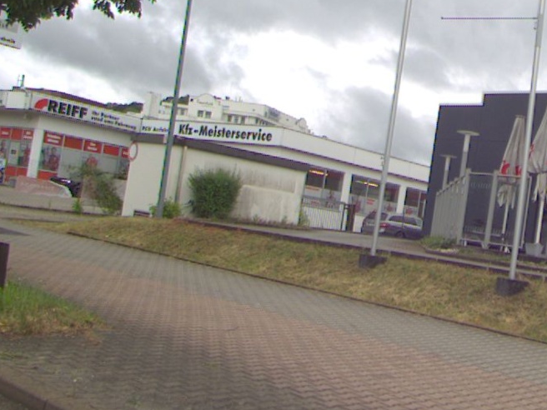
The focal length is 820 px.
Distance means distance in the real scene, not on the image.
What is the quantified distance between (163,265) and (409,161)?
33.0 metres

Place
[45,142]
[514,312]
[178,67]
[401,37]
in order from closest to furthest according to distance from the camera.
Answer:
[514,312]
[401,37]
[178,67]
[45,142]

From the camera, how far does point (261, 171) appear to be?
26617 mm

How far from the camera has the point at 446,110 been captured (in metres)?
31.7

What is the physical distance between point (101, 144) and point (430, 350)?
4062cm

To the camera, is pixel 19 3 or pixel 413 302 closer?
pixel 19 3

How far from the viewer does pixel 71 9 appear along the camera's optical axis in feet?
35.5

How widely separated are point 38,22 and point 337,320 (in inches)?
207

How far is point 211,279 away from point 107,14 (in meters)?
4.41

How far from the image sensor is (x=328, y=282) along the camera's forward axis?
14.2 m

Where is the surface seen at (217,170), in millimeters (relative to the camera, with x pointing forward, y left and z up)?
(25729, 1578, 1007)

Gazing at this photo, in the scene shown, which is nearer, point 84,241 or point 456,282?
point 456,282

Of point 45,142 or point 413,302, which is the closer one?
point 413,302

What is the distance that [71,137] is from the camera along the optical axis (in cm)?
4660

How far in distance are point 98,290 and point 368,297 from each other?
425 cm

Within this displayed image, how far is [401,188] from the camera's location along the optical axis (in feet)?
153

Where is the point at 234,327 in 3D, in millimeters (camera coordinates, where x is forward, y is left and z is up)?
(9126, 376, -1274)

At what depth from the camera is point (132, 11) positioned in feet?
37.1

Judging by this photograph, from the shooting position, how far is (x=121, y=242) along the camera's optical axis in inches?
741

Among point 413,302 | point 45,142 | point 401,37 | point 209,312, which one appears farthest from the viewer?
point 45,142

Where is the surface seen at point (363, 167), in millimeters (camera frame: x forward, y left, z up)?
(44341, -4861, 1950)

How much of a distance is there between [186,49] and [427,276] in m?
10.3

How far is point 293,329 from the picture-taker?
30.9ft
